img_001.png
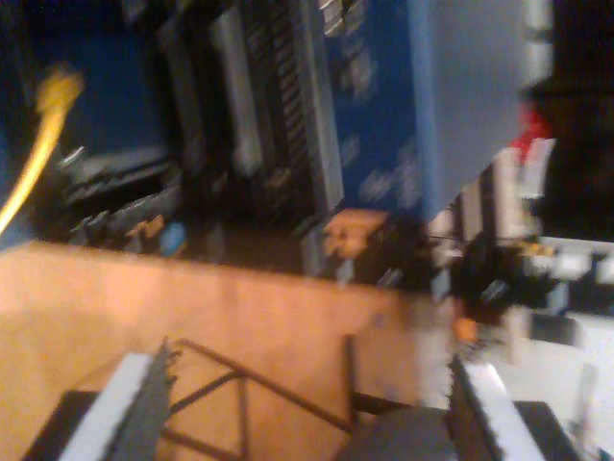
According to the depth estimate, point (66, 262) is 41.2 centimetres from the camera.
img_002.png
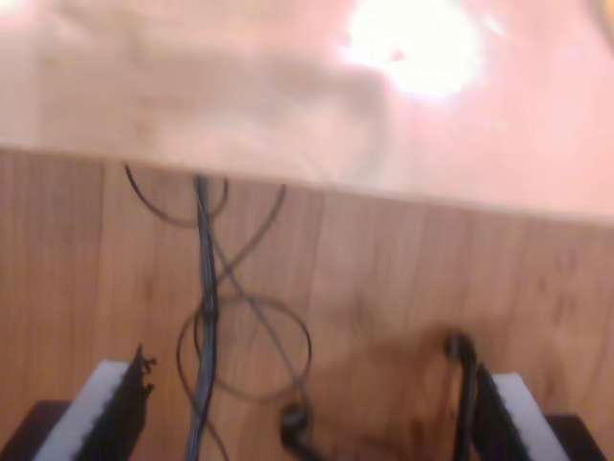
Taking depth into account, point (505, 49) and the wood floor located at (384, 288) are 69.1 centimetres apart.
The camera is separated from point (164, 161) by 29.3 centimetres.
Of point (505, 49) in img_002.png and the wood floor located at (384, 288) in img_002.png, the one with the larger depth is the wood floor located at (384, 288) in img_002.png.
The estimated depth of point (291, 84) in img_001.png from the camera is 25.7 centimetres.
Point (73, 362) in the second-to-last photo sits 43.2 centimetres from the camera.
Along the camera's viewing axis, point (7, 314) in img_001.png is 38.5 centimetres out.
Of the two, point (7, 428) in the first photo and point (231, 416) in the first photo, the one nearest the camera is point (7, 428) in the first photo.
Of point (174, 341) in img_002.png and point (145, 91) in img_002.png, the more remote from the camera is point (174, 341) in img_002.png.
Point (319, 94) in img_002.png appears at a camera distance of 28.4 centimetres.
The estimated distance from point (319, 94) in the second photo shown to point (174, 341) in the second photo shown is 73.3 centimetres.
